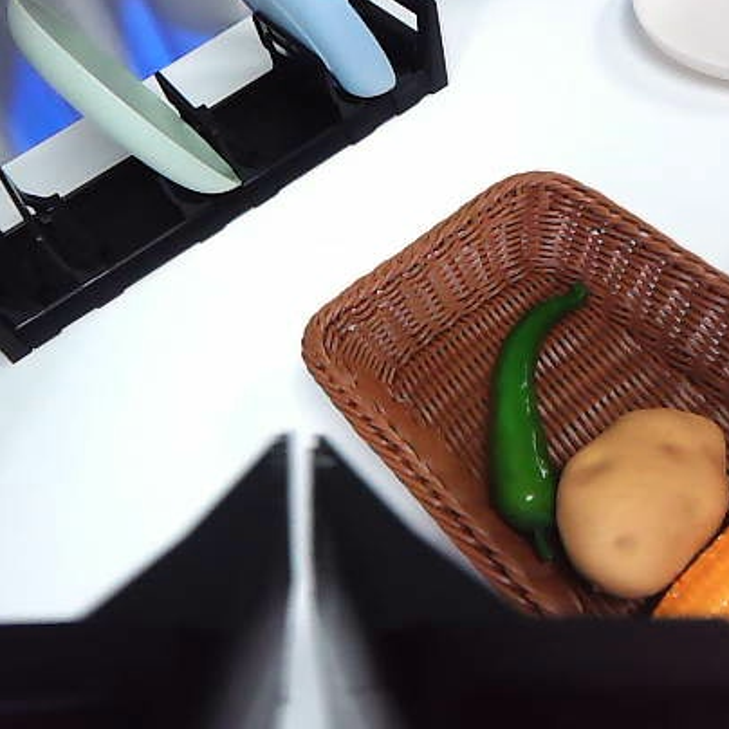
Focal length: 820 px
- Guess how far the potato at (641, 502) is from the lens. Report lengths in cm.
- 35.1 centimetres
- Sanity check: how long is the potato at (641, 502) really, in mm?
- 90 millimetres
